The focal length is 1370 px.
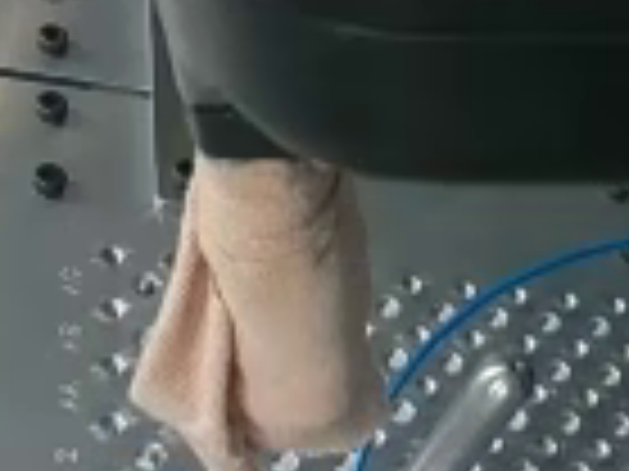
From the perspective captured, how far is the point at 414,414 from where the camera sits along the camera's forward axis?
44.1 cm

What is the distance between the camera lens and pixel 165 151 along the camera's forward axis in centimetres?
46.7

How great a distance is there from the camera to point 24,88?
47.2 cm

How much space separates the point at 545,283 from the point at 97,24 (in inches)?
7.13

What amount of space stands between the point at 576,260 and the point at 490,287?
0.035 metres

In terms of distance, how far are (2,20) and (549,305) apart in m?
0.211

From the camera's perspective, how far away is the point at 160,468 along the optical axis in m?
0.404

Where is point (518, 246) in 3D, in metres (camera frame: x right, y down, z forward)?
(0.074, 0.004, 0.494)

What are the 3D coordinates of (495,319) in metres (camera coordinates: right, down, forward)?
(0.063, 0.029, 0.473)

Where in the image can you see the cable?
[590,242]

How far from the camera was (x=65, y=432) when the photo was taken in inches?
15.83

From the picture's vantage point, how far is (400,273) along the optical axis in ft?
1.544

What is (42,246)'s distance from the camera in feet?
1.437

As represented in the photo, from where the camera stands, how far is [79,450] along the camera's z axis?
40.0 centimetres
